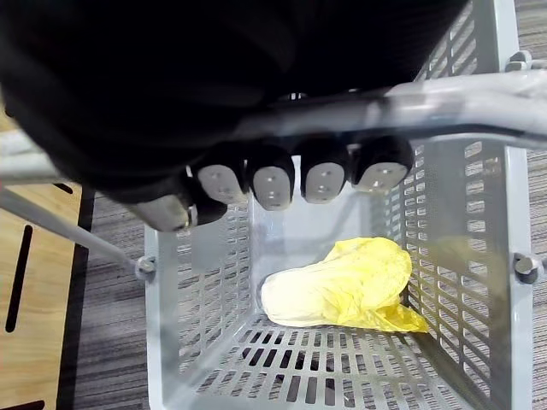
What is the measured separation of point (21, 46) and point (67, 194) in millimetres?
867

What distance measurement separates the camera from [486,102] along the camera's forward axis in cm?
6.3

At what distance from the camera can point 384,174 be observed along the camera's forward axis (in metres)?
0.08

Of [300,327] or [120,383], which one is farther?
[120,383]

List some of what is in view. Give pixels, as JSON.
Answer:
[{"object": "yellow-white cabbage", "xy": [341, 286]}]

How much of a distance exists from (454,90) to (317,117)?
0.03m

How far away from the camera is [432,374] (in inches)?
8.90

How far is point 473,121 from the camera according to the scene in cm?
6.6

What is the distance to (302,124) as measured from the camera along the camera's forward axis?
73mm

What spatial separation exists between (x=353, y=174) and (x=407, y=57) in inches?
1.44

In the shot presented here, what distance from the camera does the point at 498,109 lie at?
63 mm

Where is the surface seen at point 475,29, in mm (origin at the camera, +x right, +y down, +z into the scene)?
(122, -108, 148)

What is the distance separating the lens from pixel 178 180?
7.9 centimetres

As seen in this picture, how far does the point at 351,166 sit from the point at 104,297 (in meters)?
0.83

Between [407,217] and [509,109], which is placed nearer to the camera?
[509,109]

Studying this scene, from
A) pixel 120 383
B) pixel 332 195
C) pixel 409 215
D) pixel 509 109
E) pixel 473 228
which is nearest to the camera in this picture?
pixel 509 109

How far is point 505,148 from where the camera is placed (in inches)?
5.24

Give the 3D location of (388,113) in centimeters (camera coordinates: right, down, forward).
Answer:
(3.2, -2.7, 6.8)
